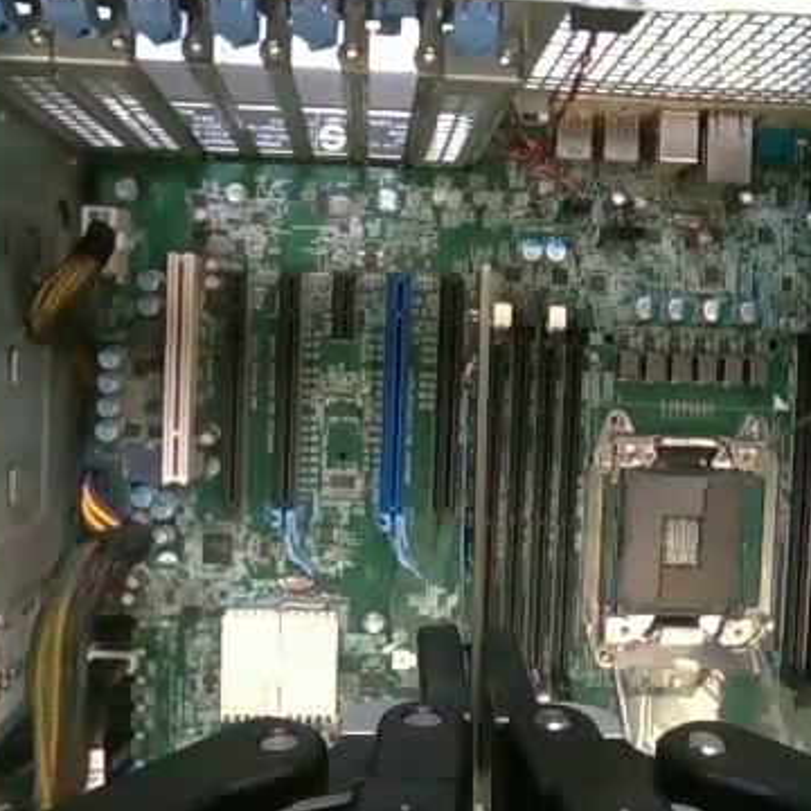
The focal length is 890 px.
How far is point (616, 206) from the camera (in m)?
0.341
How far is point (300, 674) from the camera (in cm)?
34.3
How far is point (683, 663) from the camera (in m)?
0.351
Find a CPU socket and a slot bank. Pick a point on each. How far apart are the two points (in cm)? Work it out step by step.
CPU socket: at (681, 546), depth ≈ 35.1 cm
Slot bank: at (532, 494), depth ≈ 34.7 cm
Gap across the image ≈ 6.3 cm
Depth gap = 35.1 - 34.7 = 0.4 cm
Total distance = sqrt(gap across the image^2 + depth gap^2) = sqrt(6.3^2 + 0.4^2) = 6.3 cm
